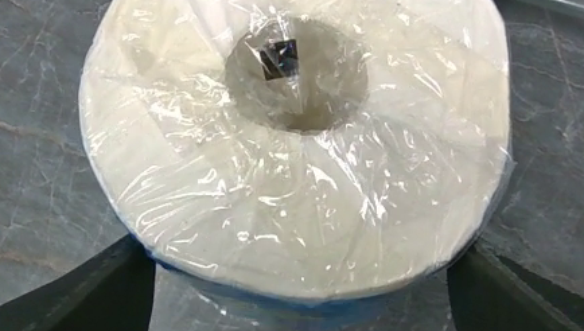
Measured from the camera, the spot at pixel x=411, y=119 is 5 in away.
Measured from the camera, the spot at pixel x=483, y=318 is 5 in away.
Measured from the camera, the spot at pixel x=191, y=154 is 5 in away.
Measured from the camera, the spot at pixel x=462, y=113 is 5 in away.
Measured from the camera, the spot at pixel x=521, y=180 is 9 in away.
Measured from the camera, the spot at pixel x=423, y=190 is 5 in away.
